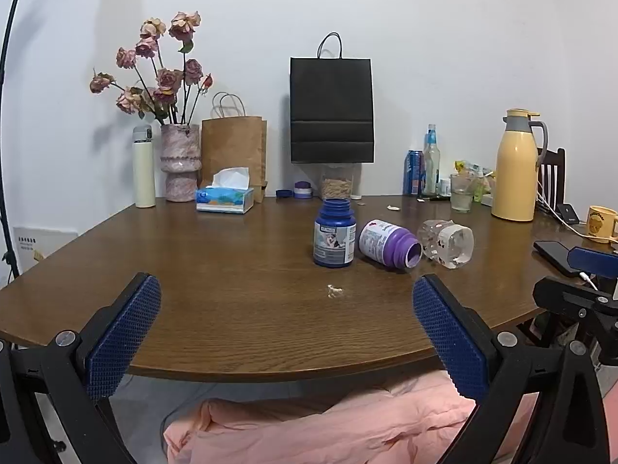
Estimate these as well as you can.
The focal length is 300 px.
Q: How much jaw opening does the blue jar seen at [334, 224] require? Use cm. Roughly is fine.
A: Around 6cm, I'd say.
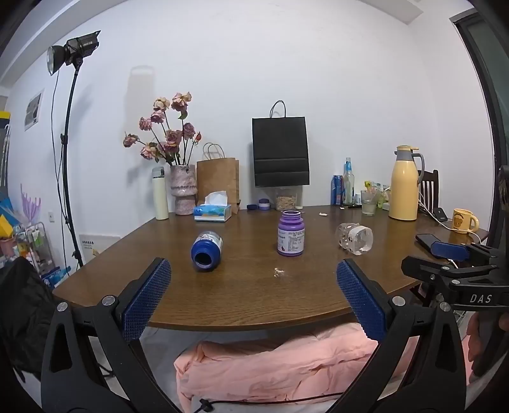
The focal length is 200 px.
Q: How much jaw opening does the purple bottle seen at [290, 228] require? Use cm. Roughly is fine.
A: Around 6cm, I'd say.
